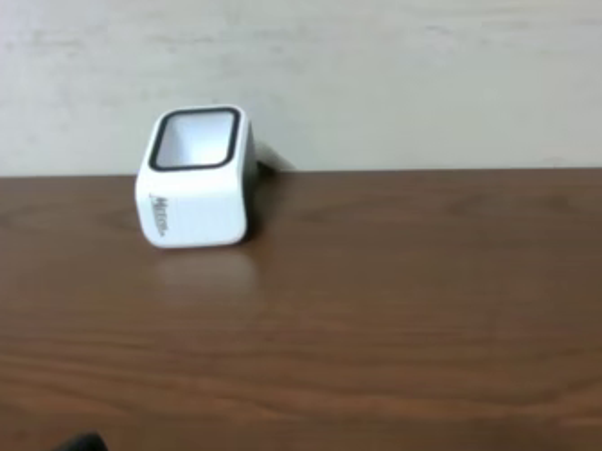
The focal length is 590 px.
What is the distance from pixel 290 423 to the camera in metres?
0.32

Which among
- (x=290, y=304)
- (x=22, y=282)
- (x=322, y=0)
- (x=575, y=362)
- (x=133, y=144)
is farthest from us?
(x=133, y=144)

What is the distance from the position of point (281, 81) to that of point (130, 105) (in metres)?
0.17

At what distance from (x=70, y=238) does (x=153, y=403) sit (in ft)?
0.85

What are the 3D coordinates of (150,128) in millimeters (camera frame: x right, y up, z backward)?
(-156, 102, -655)

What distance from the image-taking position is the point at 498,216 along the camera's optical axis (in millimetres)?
498

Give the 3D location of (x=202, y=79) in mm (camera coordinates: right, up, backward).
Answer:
(-96, 145, -617)

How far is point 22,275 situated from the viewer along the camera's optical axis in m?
0.51

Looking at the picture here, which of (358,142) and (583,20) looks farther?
(358,142)

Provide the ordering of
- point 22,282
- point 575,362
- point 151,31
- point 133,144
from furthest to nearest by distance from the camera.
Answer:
point 133,144 → point 151,31 → point 22,282 → point 575,362

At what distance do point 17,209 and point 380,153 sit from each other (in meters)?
0.37

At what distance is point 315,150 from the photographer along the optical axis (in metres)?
0.62

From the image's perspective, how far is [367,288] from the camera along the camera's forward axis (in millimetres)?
428

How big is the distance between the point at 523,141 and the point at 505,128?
23 millimetres

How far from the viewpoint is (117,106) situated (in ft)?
2.14

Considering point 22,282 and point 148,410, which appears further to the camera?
point 22,282

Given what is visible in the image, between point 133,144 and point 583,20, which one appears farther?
point 133,144

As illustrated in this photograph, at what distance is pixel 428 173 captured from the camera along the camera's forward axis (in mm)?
600

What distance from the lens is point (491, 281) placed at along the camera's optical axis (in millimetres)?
413

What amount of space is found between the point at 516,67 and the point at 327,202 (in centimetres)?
22.0

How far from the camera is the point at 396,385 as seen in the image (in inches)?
13.13

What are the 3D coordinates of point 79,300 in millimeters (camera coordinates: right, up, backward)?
(-164, -58, -466)

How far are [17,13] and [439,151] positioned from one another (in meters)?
0.44
